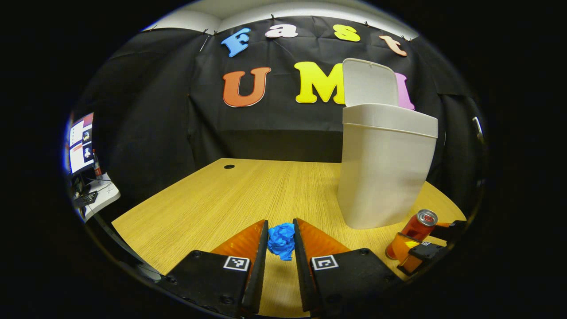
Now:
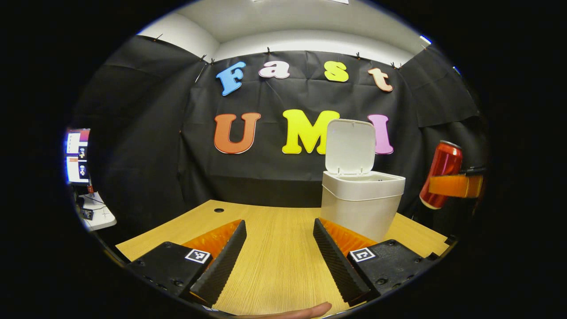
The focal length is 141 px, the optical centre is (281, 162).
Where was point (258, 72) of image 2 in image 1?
[264, 34]
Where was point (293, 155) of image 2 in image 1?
[308, 105]
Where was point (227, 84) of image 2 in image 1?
[233, 47]
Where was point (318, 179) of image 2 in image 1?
[337, 129]
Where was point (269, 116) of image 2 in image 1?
[280, 69]
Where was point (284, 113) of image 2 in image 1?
[296, 65]
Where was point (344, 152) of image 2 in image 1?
[364, 91]
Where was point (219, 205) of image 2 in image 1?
[230, 162]
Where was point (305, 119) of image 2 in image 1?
[319, 70]
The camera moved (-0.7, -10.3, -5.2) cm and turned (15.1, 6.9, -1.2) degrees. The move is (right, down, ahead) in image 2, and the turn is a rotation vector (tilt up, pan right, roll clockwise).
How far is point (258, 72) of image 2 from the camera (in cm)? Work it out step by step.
In image 1: (264, 34)
Lens distortion: too large to triangulate
Estimated depth ≈ 89.2 cm
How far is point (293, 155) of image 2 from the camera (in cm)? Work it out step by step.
In image 1: (308, 105)
Lens distortion: too large to triangulate
Estimated depth ≈ 86.2 cm
